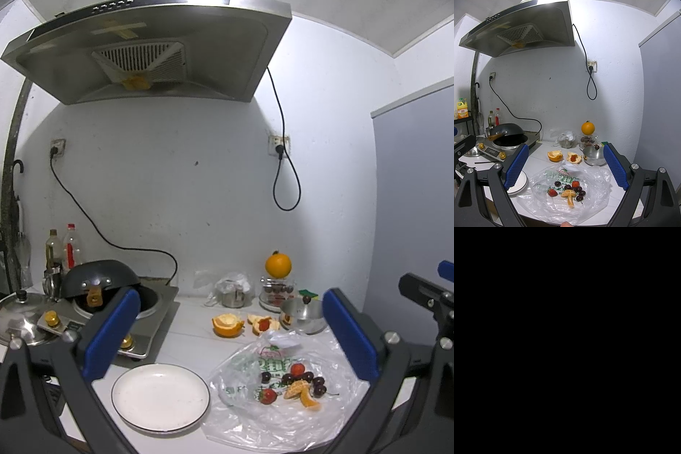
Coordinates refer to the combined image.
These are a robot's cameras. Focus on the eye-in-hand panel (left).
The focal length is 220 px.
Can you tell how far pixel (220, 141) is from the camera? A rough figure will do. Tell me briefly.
Depth: 847 mm.
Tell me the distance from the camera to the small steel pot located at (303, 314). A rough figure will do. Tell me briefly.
Around 601 mm.
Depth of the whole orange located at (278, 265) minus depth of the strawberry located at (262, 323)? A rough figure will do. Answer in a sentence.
The whole orange located at (278, 265) is farther by 134 mm.
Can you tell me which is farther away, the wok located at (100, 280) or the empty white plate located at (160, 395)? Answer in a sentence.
That would be the wok.
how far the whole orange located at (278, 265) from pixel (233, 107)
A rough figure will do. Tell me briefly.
~661 mm
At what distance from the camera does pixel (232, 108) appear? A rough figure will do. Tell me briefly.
Roughly 840 mm from the viewpoint.
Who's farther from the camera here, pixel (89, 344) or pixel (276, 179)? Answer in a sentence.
Pixel (276, 179) is the more distant one.
